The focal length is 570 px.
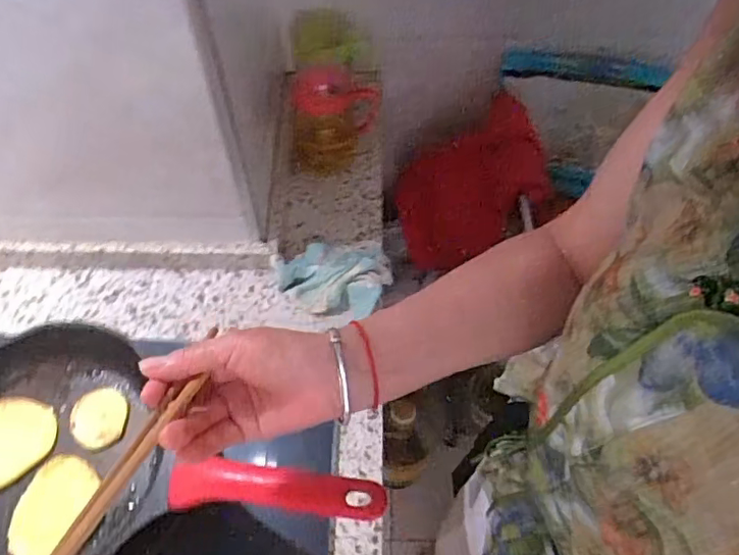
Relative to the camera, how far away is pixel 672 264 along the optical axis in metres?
0.271

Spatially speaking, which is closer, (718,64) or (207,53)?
(718,64)

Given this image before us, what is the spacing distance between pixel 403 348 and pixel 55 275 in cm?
56.3

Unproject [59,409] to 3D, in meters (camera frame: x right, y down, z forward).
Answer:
(-0.318, 0.135, 0.570)

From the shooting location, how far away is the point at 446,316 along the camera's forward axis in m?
0.405

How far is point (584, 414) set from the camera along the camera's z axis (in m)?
0.313

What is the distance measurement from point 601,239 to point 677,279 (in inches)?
4.98

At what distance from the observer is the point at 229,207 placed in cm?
66.5

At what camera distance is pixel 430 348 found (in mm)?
393

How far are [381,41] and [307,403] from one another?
2.026 ft

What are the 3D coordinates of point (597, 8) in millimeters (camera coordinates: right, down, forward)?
(319, -377, 828)

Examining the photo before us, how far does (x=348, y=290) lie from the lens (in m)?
0.713

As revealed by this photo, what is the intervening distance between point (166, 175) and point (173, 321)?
192 millimetres

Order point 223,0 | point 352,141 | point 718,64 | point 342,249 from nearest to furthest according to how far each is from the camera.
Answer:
point 718,64 → point 223,0 → point 342,249 → point 352,141

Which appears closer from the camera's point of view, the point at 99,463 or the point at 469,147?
the point at 99,463

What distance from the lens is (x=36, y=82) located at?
20.08 inches

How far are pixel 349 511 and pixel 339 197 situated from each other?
0.484 metres

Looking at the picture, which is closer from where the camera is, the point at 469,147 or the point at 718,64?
the point at 718,64

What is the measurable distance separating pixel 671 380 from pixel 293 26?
648mm

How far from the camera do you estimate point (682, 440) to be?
262 millimetres

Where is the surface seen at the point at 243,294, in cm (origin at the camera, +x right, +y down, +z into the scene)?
(-16.3, 2.2, 73.1)

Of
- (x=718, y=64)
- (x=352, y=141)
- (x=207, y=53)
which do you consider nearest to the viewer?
(x=718, y=64)

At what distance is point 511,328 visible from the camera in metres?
0.416
